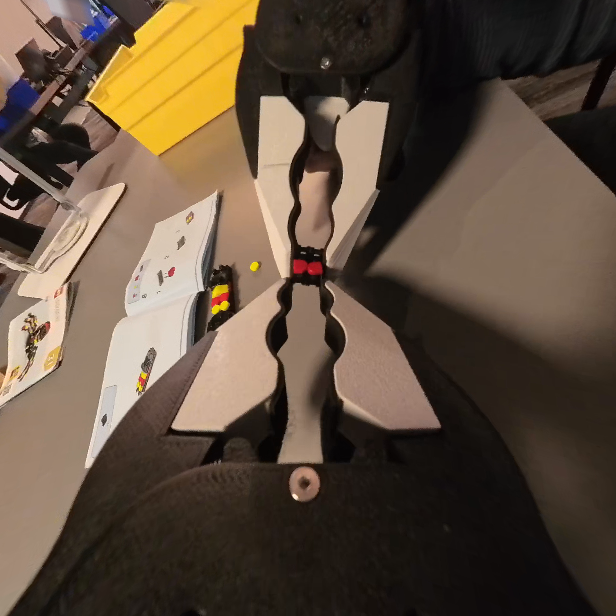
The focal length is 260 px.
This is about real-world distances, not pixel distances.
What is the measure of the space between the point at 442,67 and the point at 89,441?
0.41m

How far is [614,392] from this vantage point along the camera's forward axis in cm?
10.3

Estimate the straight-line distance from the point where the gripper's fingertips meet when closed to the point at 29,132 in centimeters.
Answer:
263.1

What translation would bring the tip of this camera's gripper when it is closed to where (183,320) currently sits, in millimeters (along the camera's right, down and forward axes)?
(-102, 26, 60)

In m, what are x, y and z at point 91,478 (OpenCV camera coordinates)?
(-0.045, 0.036, 0.054)

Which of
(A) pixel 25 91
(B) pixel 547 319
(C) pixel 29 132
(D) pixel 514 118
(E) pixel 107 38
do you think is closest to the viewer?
(B) pixel 547 319

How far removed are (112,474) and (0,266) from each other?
5.05 m

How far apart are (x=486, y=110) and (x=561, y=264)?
0.14 meters

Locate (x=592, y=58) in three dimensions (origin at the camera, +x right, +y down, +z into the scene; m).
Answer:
(0.213, -0.187, 0.194)

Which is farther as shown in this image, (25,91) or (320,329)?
(25,91)

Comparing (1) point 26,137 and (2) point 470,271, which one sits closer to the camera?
(2) point 470,271

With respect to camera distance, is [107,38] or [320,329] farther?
[107,38]

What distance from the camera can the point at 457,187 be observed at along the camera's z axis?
0.17 m

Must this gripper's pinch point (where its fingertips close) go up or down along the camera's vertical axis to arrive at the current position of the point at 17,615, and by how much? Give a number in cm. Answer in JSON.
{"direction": "down", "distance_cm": 6.2}

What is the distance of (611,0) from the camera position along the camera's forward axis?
0.16 metres

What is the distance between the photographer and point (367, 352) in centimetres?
8.6

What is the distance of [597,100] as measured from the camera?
2.074 feet

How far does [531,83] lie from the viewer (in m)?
1.01

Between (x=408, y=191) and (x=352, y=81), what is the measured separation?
8.3 centimetres

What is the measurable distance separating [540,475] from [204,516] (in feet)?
0.41

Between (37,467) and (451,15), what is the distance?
481 mm

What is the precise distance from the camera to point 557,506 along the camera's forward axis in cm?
9.7

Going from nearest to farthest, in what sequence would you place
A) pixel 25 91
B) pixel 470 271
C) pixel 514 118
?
pixel 470 271 → pixel 514 118 → pixel 25 91

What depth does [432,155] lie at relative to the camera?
19.3 cm

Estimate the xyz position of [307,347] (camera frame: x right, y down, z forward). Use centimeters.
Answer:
(0.0, 2.6, 16.9)

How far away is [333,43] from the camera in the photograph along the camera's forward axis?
12.4cm

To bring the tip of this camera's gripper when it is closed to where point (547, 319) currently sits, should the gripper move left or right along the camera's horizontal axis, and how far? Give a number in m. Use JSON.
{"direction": "right", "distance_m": 0.113}
